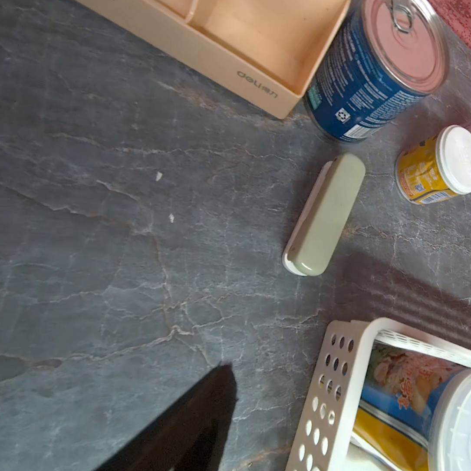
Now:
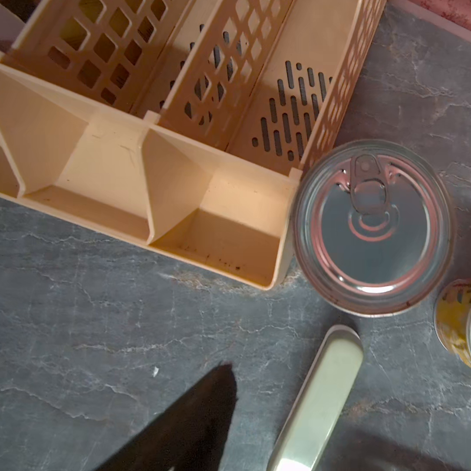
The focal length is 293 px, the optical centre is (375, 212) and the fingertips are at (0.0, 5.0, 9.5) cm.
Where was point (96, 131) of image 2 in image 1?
out of view
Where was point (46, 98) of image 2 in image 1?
out of view
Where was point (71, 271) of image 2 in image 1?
[37, 48]
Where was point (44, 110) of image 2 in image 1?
out of view
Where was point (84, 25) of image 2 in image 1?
out of view
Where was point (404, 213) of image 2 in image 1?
[421, 38]
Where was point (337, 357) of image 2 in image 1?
[349, 166]
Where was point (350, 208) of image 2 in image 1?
[391, 19]
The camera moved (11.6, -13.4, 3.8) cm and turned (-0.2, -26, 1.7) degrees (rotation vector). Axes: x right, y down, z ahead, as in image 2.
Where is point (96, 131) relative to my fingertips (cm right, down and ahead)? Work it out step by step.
Match in image 1: out of view, so can't triangulate
Depth ≈ 20.5 cm
Right of the camera ≈ -19.7 cm
Down from the camera ≈ -5.3 cm
Offset = (right, down, depth) - fingertips = (-19.7, -5.3, 20.5) - (0.0, 5.0, 9.5) = (-19.7, -10.3, 11.0) cm
Is that point where the fingertips would close? no
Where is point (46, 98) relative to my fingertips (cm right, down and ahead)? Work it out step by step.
Match in image 1: out of view, so can't triangulate
Depth ≈ 17.5 cm
Right of the camera ≈ -19.8 cm
Down from the camera ≈ -6.4 cm
Offset = (right, down, depth) - fingertips = (-19.8, -6.4, 17.5) - (0.0, 5.0, 9.5) = (-19.8, -11.4, 8.0) cm
Is that point where the fingertips would close? no
